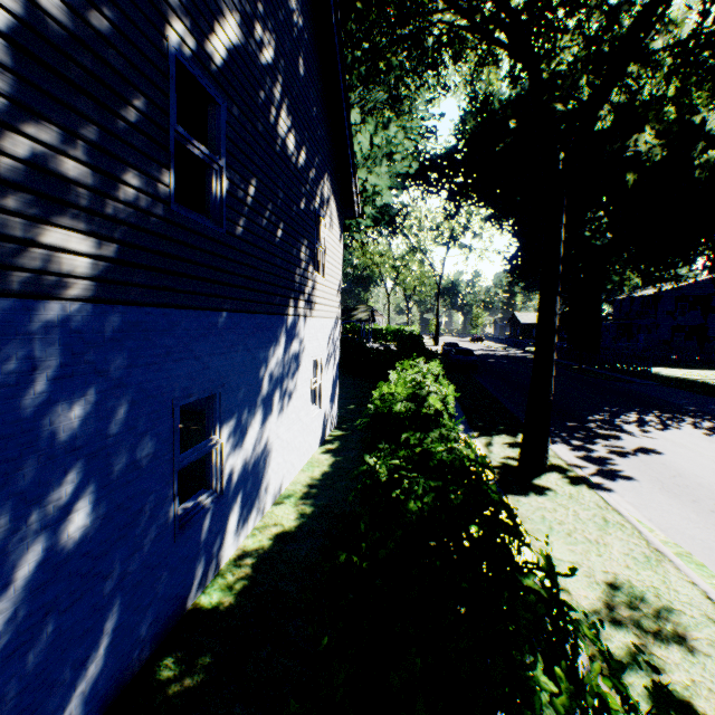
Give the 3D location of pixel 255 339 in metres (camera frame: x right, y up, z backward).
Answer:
(-1.60, 0.29, -5.58)

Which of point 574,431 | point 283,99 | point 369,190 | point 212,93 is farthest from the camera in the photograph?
point 369,190

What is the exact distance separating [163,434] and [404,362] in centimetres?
712

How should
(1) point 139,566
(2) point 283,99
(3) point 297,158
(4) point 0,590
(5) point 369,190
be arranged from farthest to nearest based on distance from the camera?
(5) point 369,190, (3) point 297,158, (2) point 283,99, (1) point 139,566, (4) point 0,590

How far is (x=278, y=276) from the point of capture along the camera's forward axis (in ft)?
20.9

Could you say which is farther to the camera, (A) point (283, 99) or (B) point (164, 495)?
(A) point (283, 99)

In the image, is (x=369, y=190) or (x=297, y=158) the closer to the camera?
(x=297, y=158)

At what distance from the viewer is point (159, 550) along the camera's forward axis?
3664 millimetres

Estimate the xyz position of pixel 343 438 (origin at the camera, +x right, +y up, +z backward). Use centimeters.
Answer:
(-41, -239, -1057)

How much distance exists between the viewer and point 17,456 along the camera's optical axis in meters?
2.29

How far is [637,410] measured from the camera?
15.8 m

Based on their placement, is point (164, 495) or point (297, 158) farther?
point (297, 158)

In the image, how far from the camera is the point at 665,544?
5.89m

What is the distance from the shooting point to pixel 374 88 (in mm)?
13008

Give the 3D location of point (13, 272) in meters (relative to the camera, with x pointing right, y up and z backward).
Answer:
(-2.13, 0.53, -2.22)

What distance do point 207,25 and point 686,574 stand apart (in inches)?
364

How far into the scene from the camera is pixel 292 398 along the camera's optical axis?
7418mm

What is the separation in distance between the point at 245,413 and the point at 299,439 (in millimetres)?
2915

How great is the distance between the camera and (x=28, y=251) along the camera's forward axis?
2295mm

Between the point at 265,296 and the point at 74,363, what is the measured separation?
135 inches

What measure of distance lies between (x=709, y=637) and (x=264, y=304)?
699cm

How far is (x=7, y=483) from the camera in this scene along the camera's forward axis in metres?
2.25

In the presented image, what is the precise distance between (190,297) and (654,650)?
624cm
